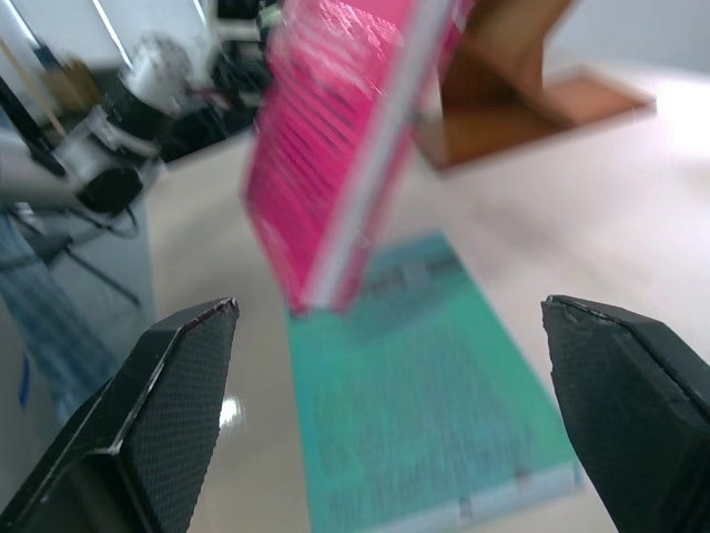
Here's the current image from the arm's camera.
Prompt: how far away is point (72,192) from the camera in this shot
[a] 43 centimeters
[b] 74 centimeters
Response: a

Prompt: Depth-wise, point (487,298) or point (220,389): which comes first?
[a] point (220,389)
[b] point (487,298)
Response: a

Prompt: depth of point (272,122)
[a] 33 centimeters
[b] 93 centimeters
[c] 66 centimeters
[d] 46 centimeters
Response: a

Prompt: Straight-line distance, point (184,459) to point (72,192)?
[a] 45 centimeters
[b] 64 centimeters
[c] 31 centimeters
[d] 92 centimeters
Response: a

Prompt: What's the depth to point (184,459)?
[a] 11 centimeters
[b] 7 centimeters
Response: b

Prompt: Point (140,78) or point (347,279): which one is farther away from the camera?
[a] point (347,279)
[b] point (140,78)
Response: b

